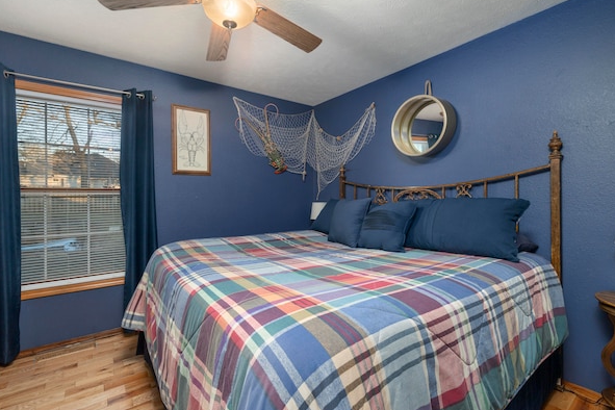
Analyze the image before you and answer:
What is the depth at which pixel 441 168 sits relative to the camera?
8.00 ft

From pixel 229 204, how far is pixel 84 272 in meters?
1.41

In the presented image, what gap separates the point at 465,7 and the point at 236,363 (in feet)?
7.71

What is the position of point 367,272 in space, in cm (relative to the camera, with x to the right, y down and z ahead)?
(30, 33, 143)

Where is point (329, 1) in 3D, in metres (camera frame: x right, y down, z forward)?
(0.14, -1.27, 1.74)

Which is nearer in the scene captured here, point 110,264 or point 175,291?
point 175,291

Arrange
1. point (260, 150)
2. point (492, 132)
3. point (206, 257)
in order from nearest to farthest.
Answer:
point (206, 257)
point (492, 132)
point (260, 150)

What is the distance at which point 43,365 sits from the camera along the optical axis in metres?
2.02

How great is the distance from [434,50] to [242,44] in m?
1.58

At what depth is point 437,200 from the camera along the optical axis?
2.11 meters

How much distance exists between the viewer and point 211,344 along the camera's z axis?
930 millimetres

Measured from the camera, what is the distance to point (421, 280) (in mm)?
1261

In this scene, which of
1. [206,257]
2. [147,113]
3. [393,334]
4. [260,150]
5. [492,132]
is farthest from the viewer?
[260,150]

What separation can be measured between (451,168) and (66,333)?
3.45 meters

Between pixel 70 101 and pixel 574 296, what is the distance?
3929 mm

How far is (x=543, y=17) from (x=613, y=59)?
514 mm

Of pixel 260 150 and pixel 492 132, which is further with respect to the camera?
pixel 260 150

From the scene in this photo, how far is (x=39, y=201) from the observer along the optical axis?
2.27m

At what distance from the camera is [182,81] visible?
2851 mm

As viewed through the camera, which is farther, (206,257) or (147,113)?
(147,113)

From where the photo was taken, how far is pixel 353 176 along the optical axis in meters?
3.26

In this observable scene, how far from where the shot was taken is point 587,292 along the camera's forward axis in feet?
5.73

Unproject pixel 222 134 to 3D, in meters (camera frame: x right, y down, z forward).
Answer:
(-0.94, -0.78, 3.11)
